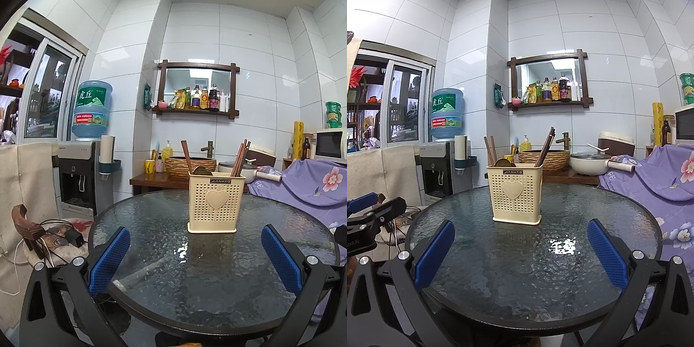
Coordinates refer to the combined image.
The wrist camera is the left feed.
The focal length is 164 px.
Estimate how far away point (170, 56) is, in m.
1.291
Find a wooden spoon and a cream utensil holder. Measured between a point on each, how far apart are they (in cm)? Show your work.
Wooden spoon: at (187, 157), depth ~ 43.3 cm
Cream utensil holder: at (213, 205), depth ~ 40.5 cm
Gap in the image plane ~ 14.0 cm
Depth gap = 43.3 - 40.5 = 2.8 cm
Total distance = sqrt(gap in the image plane**2 + depth gap**2) = sqrt(14.0**2 + 2.8**2) = 14.3 cm
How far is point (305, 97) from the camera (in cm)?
121.8
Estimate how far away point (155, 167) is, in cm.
134.5
